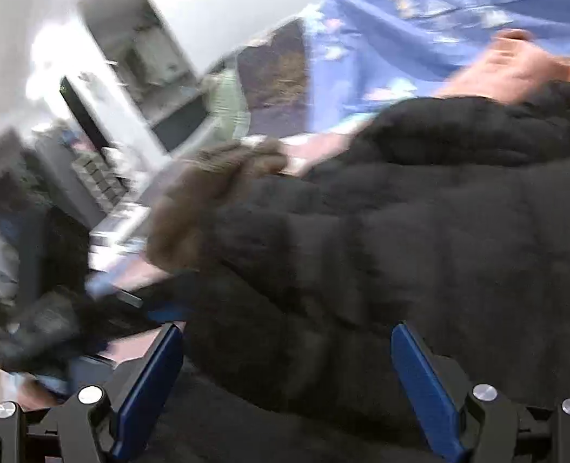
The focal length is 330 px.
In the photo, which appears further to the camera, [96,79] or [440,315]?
[96,79]

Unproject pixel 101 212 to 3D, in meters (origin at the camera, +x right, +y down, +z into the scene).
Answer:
(-2.498, -0.274, 4.079)

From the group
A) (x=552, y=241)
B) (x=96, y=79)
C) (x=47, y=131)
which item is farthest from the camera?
(x=47, y=131)

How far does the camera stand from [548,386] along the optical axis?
0.321 feet

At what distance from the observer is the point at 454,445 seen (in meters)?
0.060

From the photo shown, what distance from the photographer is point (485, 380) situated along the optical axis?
0.120m

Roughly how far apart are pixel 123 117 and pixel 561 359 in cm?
356.0

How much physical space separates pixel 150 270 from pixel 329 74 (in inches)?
32.96

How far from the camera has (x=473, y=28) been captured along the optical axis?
691 mm

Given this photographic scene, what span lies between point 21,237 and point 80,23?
3.528m

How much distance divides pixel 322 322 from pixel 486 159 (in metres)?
0.152

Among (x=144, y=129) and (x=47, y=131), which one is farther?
(x=47, y=131)

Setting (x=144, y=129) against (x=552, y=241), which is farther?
(x=144, y=129)

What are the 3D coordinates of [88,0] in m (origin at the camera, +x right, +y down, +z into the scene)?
(-1.877, -2.228, 2.211)

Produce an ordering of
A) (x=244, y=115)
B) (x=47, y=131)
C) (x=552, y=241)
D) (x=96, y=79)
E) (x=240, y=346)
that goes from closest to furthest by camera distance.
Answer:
(x=552, y=241) < (x=240, y=346) < (x=244, y=115) < (x=96, y=79) < (x=47, y=131)

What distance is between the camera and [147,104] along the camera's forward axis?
3.625 metres

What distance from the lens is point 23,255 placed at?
0.170 metres

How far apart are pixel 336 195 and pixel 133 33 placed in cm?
440.0

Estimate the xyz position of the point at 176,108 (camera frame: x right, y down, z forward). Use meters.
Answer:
(-1.133, -1.294, 3.217)

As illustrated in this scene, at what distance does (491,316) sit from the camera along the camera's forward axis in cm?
13.4

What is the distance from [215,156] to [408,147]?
41.2 cm

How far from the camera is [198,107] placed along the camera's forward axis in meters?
3.359

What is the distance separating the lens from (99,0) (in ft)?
7.609
